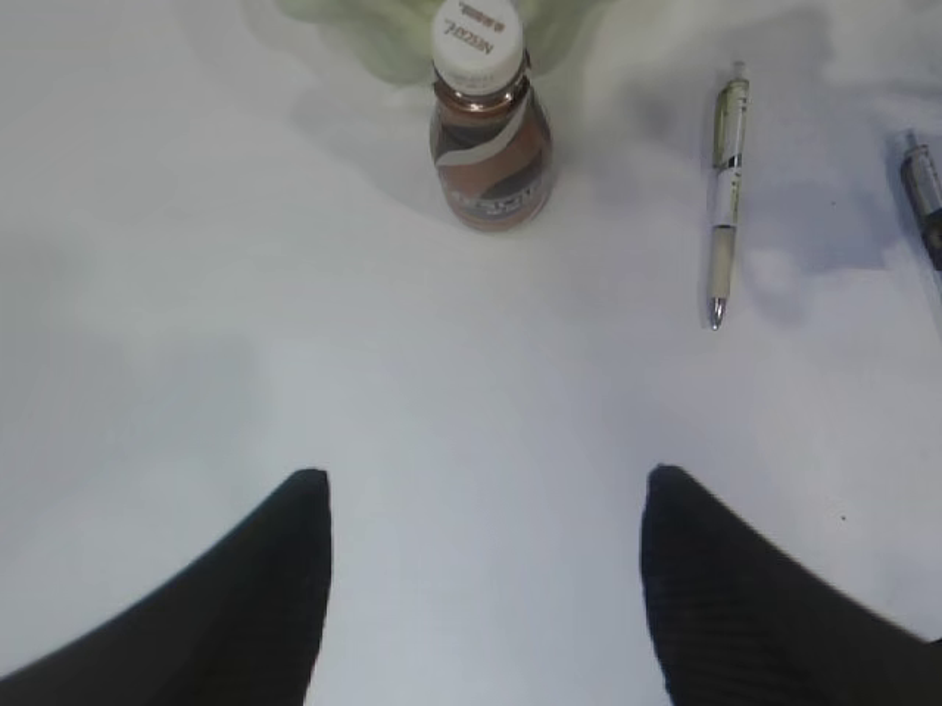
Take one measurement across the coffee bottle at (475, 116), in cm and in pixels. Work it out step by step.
Actual size ≈ 4.9 cm
Endpoints: (431, 116), (545, 116)
Apparent size = 545 − 431 = 114 px
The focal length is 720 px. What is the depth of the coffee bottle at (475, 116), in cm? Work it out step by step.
Depth = focal length × actual size / apparent size = 720 × 4.9 / 114 = 30.9 cm
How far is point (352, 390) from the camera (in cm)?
39.5
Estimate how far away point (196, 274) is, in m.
0.411
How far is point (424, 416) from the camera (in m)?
0.390
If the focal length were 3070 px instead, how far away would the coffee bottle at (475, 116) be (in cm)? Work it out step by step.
Depth = focal length × actual size / apparent size = 3070 × 4.9 / 114 = 132.0 cm
